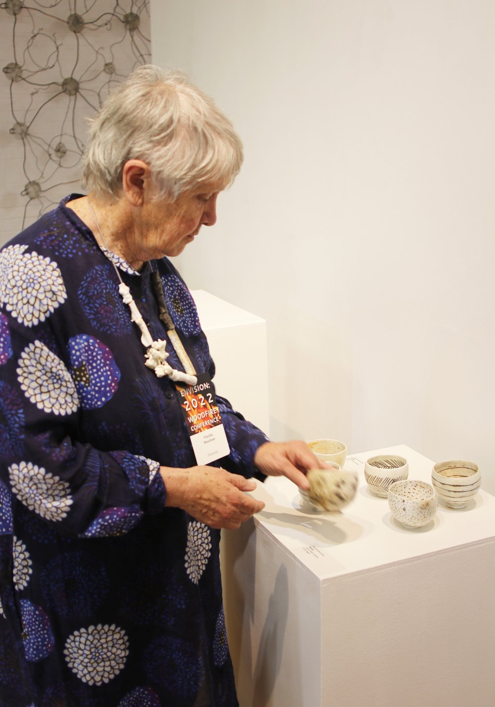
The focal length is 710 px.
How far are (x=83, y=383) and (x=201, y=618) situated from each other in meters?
0.48

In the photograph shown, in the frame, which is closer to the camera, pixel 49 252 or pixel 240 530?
pixel 49 252

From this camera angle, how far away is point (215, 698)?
4.29 feet

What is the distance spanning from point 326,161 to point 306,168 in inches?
5.8

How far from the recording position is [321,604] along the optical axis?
1.16m

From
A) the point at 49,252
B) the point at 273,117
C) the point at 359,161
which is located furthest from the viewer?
the point at 273,117

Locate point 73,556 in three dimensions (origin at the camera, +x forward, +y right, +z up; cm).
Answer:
(110, -27, -32)

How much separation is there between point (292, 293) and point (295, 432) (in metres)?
0.51

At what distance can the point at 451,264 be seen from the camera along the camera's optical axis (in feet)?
5.39

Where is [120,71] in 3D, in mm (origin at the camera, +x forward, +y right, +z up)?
(4395, -789, 1747)

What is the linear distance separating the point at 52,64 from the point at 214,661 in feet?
12.8

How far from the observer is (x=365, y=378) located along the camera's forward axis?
6.75 feet

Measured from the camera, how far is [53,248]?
3.34 ft

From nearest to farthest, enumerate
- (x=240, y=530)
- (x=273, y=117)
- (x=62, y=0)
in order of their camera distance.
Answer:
(x=240, y=530)
(x=273, y=117)
(x=62, y=0)

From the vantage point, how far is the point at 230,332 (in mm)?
2193

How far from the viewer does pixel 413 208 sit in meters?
1.74

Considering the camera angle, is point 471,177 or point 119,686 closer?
point 119,686

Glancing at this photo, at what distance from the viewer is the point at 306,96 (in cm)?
221

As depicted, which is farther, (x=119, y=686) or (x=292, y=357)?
(x=292, y=357)

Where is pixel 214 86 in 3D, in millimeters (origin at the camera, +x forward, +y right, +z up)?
(3043, -143, 1144)

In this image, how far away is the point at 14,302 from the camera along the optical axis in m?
0.96

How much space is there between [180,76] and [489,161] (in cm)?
74

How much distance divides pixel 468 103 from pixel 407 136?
224 mm
